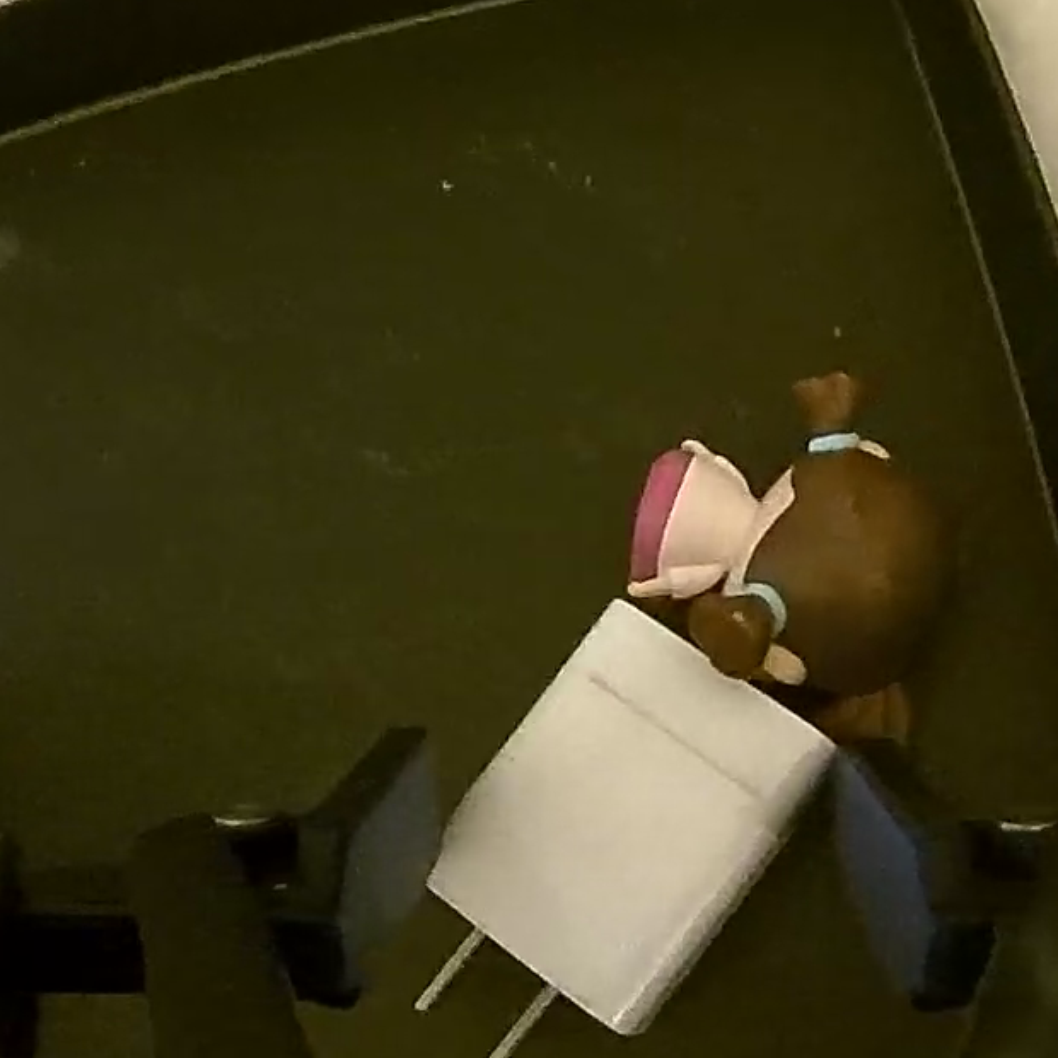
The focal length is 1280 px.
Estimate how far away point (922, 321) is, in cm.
18.8
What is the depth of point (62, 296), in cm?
21.5
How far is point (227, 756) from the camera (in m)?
0.176
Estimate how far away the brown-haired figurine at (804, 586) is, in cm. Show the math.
True span ≈ 4.1 cm
Edges: (727, 461), (897, 735)
Span in pixels = sqrt((897 - 727)^2 + (735 - 461)^2) = 322 px
Distance = focal length * true span / span in pixels = 1280 * 4.1 / 322 = 16.3 cm
